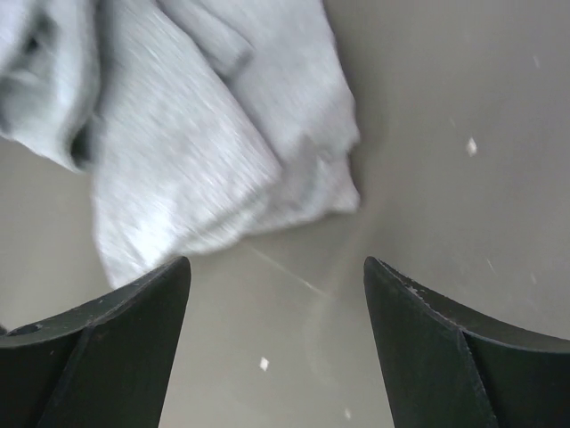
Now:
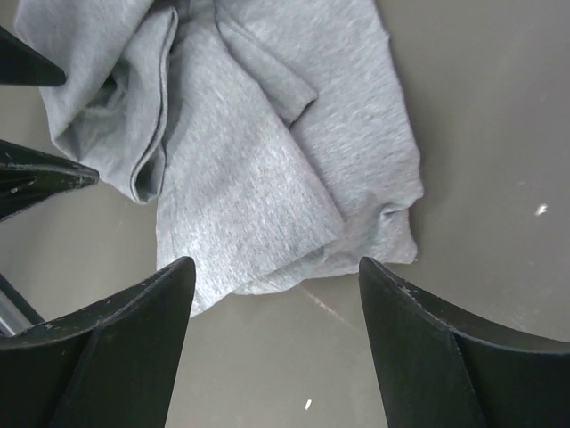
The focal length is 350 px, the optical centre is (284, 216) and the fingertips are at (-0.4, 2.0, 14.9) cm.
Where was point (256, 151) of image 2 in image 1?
[192, 105]
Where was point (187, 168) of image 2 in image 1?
[123, 131]
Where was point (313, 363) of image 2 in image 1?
[266, 321]
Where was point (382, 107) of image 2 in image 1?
[314, 51]
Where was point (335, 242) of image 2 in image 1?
[274, 189]
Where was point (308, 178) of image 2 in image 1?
[244, 127]
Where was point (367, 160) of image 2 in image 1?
[301, 104]
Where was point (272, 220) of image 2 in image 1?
[209, 171]
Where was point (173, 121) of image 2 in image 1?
[106, 83]
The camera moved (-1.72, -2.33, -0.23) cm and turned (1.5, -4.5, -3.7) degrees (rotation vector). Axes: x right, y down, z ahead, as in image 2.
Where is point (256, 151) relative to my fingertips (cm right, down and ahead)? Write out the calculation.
In image 1: (192, 105)
Lens distortion: small
With the camera's turn undone = (192, 105) rotated by (-1.5, 4.5, 3.7) degrees = (228, 112)
Shift in y = 112 - 151 = -39 px
Pixels from centre = 112 - 216 = -104 px
Depth = (focal length * move down - pixels from centre * move ahead) / shift = (350 * (-2.33) - (-104) * (-0.23)) / (-39) = (-815.5 - 23.92) / (-39) = -839.42 / (-39) = 21.5 cm
Right of the camera = (x - centre x) * depth / focal length = (256 - 284) * 21.5 / 350 = -1.7 cm
Down from the camera = (y - centre y) * depth / focal length = (151 - 216) * 21.5 / 350 = -4.0 cm
From the fingertips = (right, down, depth) - fingertips = (-1.7, -4.0, 21.5) - (-0.4, 2.0, 14.9) = (-1.3, -6.0, 6.6) cm
Is that point where the fingertips would close? no
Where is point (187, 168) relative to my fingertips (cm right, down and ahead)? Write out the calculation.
In image 1: (123, 131)
Lens distortion: small
With the camera's turn undone = (123, 131) rotated by (-1.5, 4.5, 3.7) degrees = (161, 134)
Shift in y = 134 - 168 = -34 px
Pixels from centre = 134 - 216 = -82 px
Depth = (focal length * move down - pixels from centre * move ahead) / shift = (350 * (-2.33) - (-82) * (-0.23)) / (-34) = (-815.5 - 18.86) / (-34) = -834.36 / (-34) = 24.5 cm
Right of the camera = (x - centre x) * depth / focal length = (187 - 284) * 24.5 / 350 = -6.8 cm
Down from the camera = (y - centre y) * depth / focal length = (168 - 216) * 24.5 / 350 = -3.4 cm
From the fingertips = (right, down, depth) - fingertips = (-6.8, -3.4, 24.5) - (-0.4, 2.0, 14.9) = (-6.4, -5.4, 9.6) cm
Is that point where the fingertips would close? no
